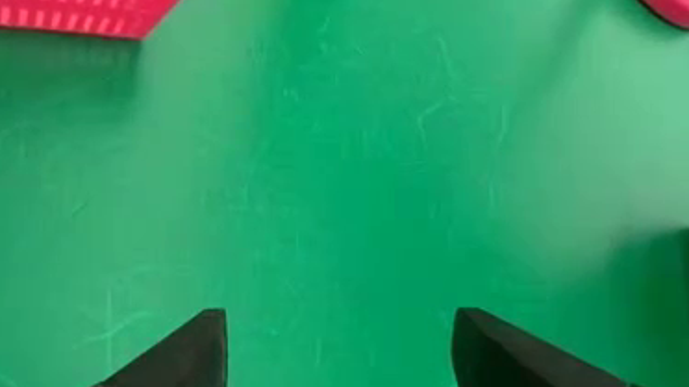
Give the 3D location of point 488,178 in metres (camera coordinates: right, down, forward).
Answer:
(0.086, -0.008, 0.380)

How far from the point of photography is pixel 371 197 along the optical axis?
1.079ft

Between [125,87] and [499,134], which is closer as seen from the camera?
[125,87]

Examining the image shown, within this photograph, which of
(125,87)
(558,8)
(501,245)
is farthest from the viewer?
(558,8)

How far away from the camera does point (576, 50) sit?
0.485 meters

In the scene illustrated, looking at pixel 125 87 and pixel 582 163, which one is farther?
pixel 582 163

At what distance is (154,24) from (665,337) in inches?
14.38

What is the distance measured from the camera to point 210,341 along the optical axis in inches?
3.39

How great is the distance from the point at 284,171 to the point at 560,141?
0.712 ft

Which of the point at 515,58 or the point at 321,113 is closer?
the point at 321,113

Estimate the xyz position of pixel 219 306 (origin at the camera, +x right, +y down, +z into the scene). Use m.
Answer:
(-0.056, 0.050, 0.261)

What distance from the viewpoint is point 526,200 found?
390 millimetres

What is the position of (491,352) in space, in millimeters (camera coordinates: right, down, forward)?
(22, 24, 91)

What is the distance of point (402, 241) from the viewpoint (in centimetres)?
32.8

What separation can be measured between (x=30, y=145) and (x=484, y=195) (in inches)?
9.94

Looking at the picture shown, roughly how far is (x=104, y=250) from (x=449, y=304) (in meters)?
0.181

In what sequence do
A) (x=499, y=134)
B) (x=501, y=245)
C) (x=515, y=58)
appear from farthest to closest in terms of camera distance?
(x=515, y=58) → (x=499, y=134) → (x=501, y=245)

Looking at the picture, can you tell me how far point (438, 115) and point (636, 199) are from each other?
0.172 meters

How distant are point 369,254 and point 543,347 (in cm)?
22.4

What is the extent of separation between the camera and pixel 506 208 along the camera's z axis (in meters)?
0.378

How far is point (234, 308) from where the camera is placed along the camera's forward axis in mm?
264

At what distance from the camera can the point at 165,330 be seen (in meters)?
0.245

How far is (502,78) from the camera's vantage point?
42.6 cm
